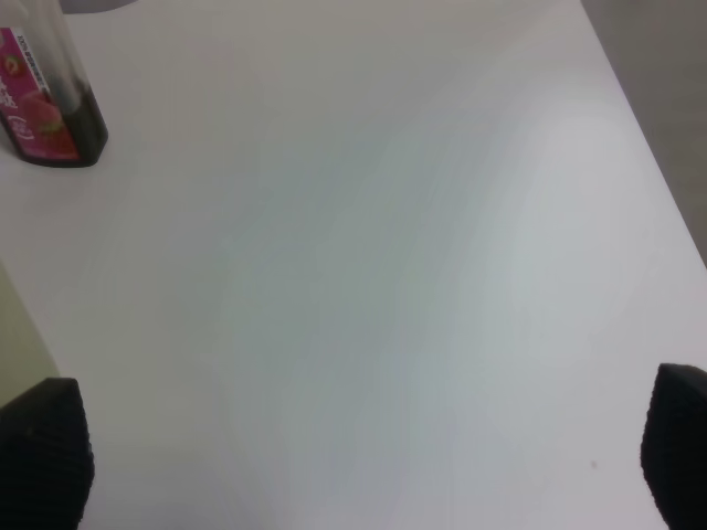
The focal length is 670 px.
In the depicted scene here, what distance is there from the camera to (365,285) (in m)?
0.392

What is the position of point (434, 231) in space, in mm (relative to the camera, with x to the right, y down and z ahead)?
(49, -22, 421)

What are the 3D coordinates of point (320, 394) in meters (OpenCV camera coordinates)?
(-0.018, 0.066, 0.346)

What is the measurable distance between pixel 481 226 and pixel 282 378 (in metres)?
0.162

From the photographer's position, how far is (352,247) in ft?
1.343

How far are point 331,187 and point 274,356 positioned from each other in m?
0.132

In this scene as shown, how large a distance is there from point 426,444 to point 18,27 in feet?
0.978

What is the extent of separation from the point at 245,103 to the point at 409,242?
0.171m

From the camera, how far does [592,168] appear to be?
465 mm

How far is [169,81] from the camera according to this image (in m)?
0.501

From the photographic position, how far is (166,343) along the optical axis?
360 millimetres

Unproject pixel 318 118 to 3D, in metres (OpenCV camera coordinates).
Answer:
(-0.027, -0.106, 0.484)

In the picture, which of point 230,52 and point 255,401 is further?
point 230,52

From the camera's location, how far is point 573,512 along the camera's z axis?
0.315 m

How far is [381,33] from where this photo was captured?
1.818 ft

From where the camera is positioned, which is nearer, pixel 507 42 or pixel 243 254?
pixel 243 254

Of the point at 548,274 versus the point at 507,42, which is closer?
the point at 548,274

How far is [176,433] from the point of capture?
329mm

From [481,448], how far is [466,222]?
0.151 metres

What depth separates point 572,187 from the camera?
0.452 m

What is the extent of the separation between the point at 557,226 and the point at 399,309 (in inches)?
4.86
